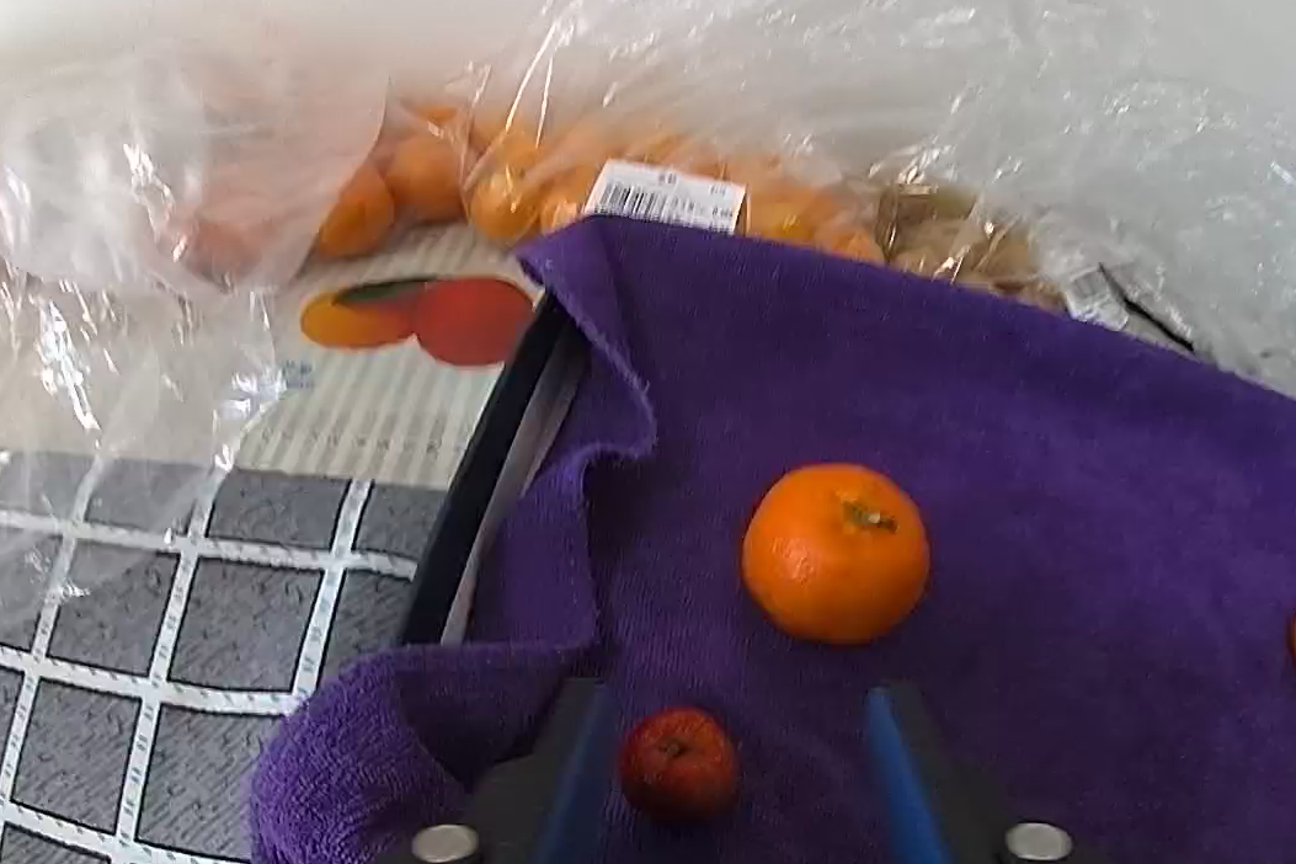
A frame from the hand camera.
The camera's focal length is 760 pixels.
the large orange at [835, 549] real width (cm)	4.2
Euclidean the purple towel at [1061, 490]–the small red fruit at [678, 760] (cm)	16.0
lens-to-purple towel at [1061, 490] distance (cm)	23.2
